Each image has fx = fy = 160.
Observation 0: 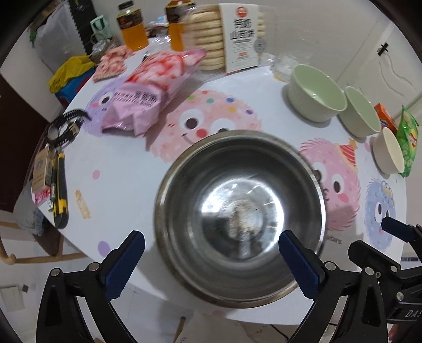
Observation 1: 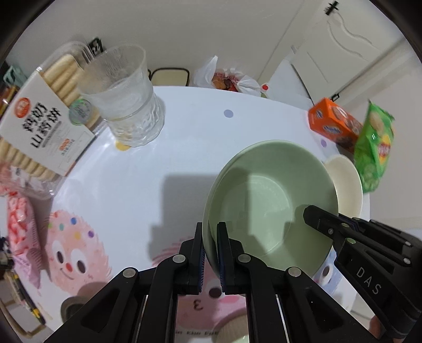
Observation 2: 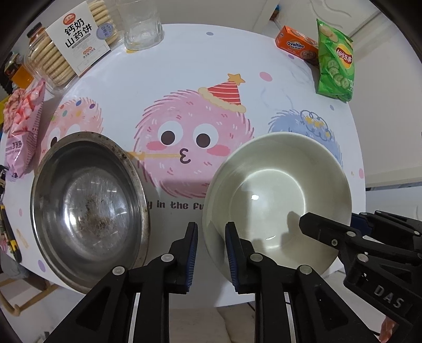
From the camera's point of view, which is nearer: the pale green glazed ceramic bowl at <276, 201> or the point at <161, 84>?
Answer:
I'd say the pale green glazed ceramic bowl at <276, 201>.
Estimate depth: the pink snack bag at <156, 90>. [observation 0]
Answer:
Close to 18.9cm.
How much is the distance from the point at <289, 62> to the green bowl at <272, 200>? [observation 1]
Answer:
My estimate is 194.1cm.
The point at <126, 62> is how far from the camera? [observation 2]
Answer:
19.4cm.
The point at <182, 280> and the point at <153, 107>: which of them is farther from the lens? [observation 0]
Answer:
The point at <153, 107> sits farther back.
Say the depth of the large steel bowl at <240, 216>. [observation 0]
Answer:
Approximately 21.7cm.
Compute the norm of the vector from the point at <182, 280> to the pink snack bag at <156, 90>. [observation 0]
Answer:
~24.7cm
